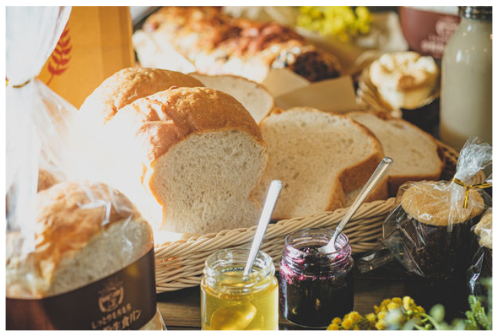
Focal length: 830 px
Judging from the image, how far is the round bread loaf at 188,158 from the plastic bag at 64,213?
About 0.172 metres, straight-line.
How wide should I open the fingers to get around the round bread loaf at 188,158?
It's about 0.121 metres across.
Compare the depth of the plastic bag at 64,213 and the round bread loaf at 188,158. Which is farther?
The round bread loaf is further away.
